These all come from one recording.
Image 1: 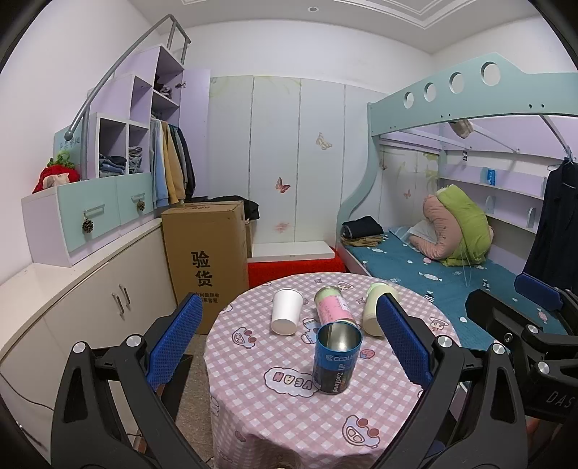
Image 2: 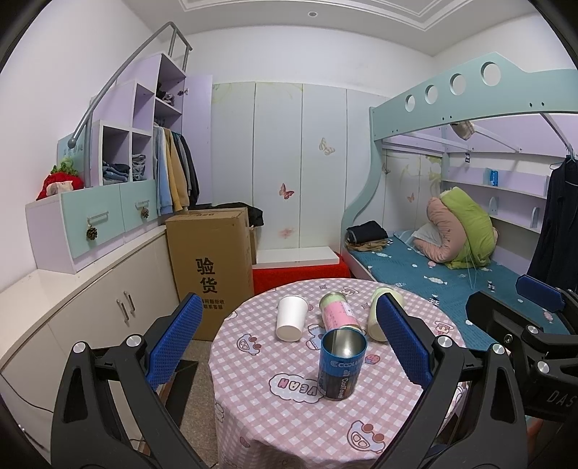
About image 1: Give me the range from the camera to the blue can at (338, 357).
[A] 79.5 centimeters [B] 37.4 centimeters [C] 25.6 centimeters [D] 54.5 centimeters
[C] 25.6 centimeters
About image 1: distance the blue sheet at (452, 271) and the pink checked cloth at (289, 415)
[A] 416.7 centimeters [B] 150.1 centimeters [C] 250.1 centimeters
[B] 150.1 centimeters
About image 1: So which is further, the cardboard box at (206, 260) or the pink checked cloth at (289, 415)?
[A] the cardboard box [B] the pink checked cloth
[A] the cardboard box
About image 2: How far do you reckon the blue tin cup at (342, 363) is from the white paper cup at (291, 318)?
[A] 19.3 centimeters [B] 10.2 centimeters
[A] 19.3 centimeters
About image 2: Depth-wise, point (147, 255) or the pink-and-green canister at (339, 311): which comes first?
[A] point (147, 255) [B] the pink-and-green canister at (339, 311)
[B] the pink-and-green canister at (339, 311)
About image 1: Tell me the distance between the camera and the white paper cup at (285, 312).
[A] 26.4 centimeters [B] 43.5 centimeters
[B] 43.5 centimeters
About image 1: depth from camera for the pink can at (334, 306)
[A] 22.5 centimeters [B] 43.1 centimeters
[B] 43.1 centimeters
